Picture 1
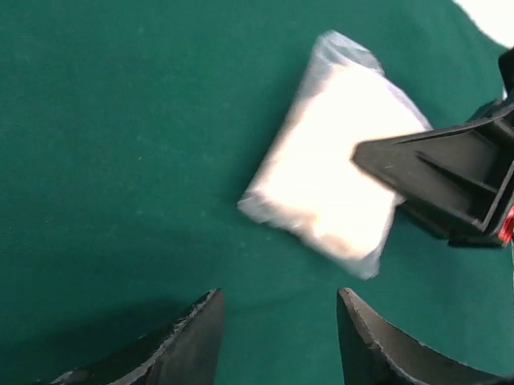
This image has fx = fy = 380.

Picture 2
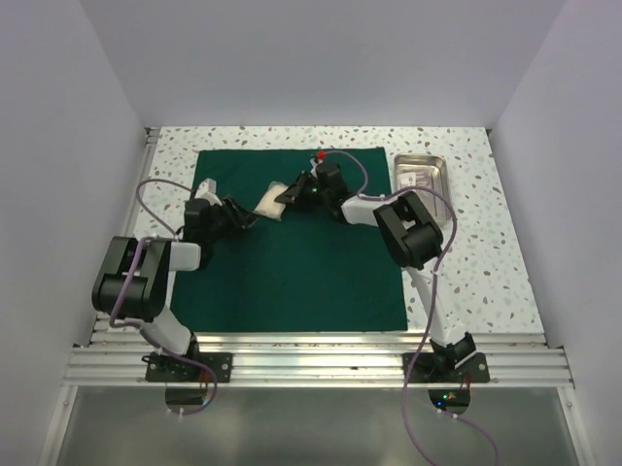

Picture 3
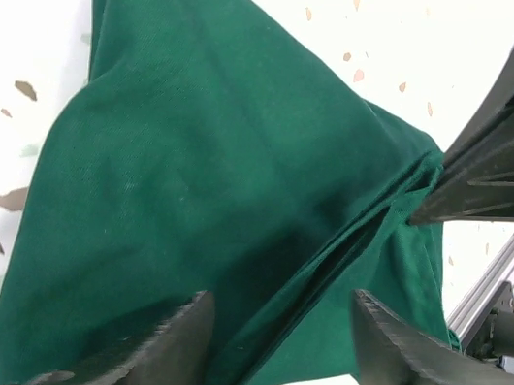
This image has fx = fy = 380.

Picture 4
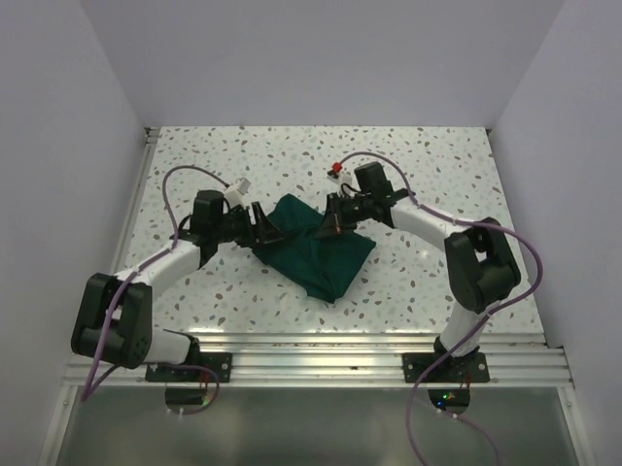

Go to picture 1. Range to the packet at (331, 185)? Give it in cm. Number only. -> 18.6
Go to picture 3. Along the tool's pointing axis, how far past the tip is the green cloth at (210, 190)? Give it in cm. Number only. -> 4.6
